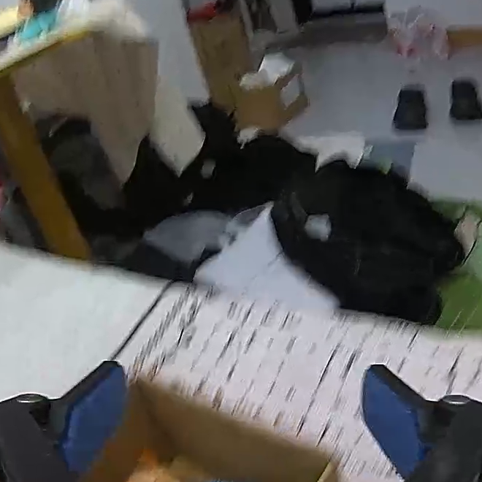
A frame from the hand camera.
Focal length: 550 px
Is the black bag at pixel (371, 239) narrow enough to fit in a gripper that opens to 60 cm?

Yes

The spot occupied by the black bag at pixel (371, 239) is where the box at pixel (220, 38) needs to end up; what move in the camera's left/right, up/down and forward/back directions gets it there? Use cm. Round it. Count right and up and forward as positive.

+33, -72, -82

